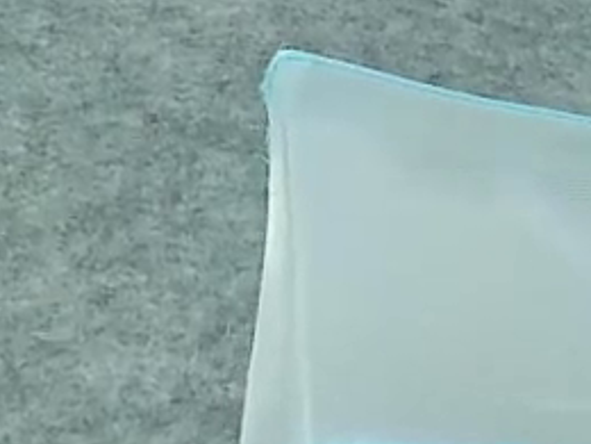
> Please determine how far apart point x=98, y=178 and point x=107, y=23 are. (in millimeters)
67mm
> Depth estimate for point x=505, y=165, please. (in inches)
11.0in
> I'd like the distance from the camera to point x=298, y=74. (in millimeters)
316mm
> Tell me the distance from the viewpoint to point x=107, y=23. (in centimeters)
33.1cm
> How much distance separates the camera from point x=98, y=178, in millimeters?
285mm
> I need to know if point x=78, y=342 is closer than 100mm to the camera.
no
